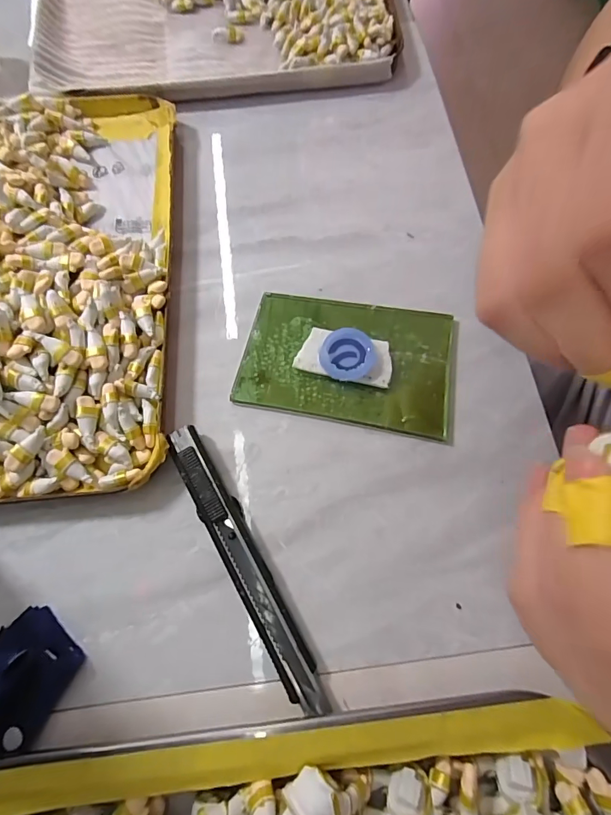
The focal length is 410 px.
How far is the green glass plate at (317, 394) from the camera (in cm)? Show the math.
Edges: (244, 348), (454, 383)
Actual span across the view ~ 10.9 cm
Span in the image = sqrt((454 - 244)**2 + (383 - 348)**2) = 213 px
Depth = focal length * actual span / span in the image = 410 * 10.9 / 213 = 21.0 cm
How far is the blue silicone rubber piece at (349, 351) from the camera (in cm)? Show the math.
Edges: (318, 358), (379, 358)
Actual span across the view ~ 3.0 cm
Span in the image = 379 - 318 = 61 px
Depth = focal length * actual span / span in the image = 410 * 3.0 / 61 = 20.2 cm
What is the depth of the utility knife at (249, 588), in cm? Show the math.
Edges: (178, 429), (320, 717)
Actual span across the view ~ 13.9 cm
Span in the image = sqrt((320 - 178)**2 + (717 - 429)**2) = 321 px
Depth = focal length * actual span / span in the image = 410 * 13.9 / 321 = 17.8 cm
